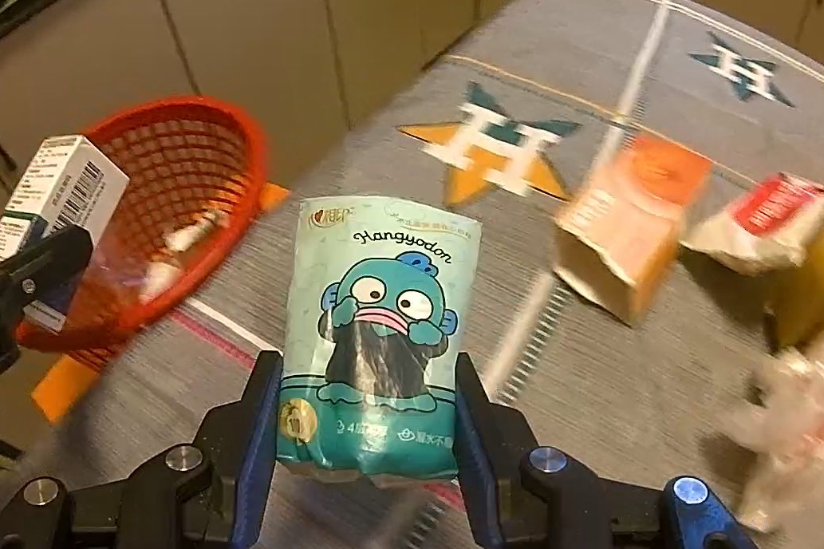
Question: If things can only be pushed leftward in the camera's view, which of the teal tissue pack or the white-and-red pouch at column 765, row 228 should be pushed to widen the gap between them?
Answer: the teal tissue pack

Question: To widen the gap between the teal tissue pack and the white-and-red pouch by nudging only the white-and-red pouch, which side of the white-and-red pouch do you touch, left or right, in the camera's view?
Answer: left

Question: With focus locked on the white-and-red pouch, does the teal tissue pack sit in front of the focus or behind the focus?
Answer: in front of the focus

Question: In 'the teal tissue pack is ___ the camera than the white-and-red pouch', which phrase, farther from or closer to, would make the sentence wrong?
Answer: farther from

